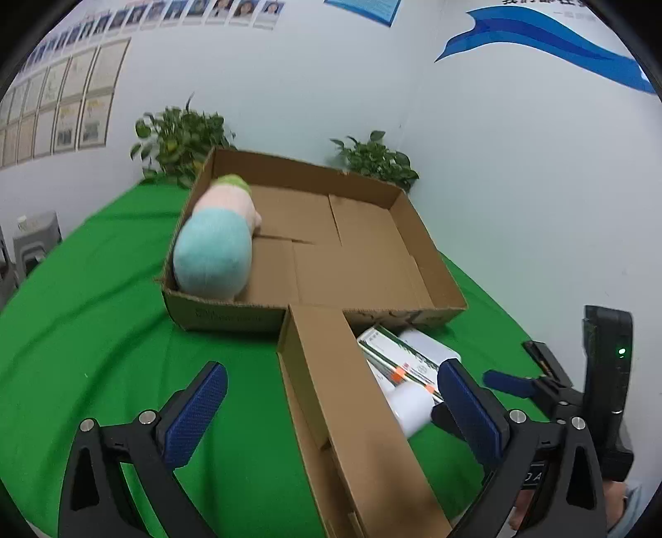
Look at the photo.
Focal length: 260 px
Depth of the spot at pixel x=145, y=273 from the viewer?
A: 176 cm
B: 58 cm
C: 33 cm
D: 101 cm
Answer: C: 33 cm
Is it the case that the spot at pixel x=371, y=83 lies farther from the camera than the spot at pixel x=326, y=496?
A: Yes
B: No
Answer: A: Yes
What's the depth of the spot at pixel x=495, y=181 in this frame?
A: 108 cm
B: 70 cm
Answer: B: 70 cm
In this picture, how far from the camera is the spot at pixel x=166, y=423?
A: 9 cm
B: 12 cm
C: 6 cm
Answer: C: 6 cm
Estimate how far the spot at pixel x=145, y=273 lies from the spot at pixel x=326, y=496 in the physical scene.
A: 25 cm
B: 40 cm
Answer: B: 40 cm
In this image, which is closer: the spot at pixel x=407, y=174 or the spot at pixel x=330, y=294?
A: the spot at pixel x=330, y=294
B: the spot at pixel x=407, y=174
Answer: A: the spot at pixel x=330, y=294
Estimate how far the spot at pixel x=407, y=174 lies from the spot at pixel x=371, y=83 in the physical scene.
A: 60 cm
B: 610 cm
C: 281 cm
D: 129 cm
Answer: A: 60 cm
